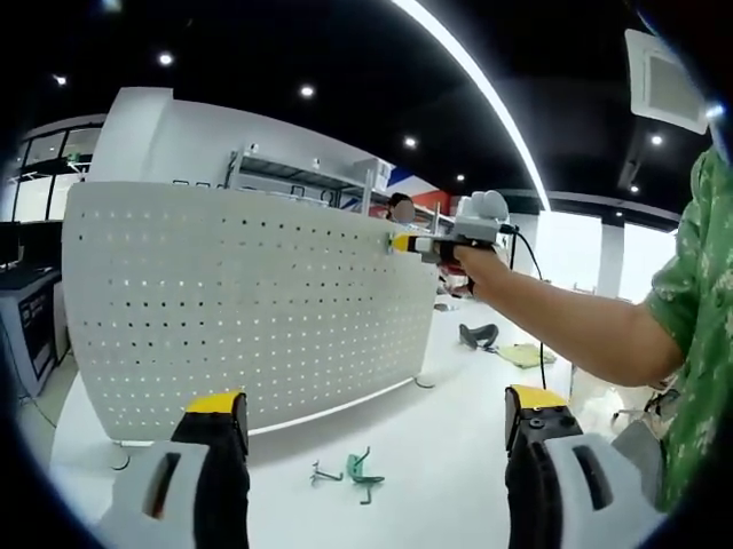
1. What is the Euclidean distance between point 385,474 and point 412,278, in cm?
Approximately 38.0 centimeters.
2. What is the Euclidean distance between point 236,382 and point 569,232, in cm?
Approximately 623.5 centimeters.
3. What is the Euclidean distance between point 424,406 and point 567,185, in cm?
Approximately 511.8 centimeters.
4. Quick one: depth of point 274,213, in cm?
Approximately 28.9 centimeters.
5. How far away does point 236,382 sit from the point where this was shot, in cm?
The camera is 28.5 centimeters from point 236,382.
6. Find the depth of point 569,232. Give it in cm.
412.9 centimeters from the camera.
